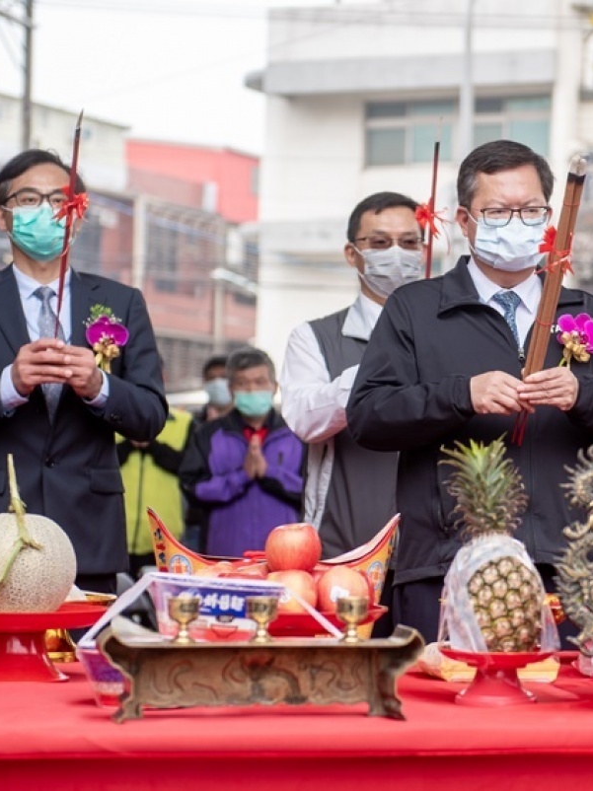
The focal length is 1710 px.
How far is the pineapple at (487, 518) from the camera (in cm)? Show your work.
Edge pixels: (496, 439), (493, 654)
Physical size ≈ 26.7 cm
Size in the image = √((496 − 493)² + (654 − 439)²) = 215 px
Depth = focal length × physical size / size in the image = 1710 × 26.7 / 215 = 212.4 cm
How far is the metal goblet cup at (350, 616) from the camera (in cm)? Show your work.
Edge pixels: (352, 595), (352, 642)
Physical size ≈ 5.3 cm
Size in the image = 642 − 595 = 47 px
Depth = focal length × physical size / size in the image = 1710 × 5.3 / 47 = 192.8 cm
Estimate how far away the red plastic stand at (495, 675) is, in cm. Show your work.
Edge pixels: (439, 648), (551, 654)
Physical size ≈ 13.7 cm
Size in the image = √((551 − 439)² + (654 − 648)²) = 112 px
Depth = focal length × physical size / size in the image = 1710 × 13.7 / 112 = 209.2 cm
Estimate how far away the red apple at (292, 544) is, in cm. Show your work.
Edge pixels: (265, 547), (321, 547)
Physical size ≈ 8.0 cm
Size in the image = 321 − 265 = 56 px
Depth = focal length × physical size / size in the image = 1710 × 8.0 / 56 = 244.3 cm
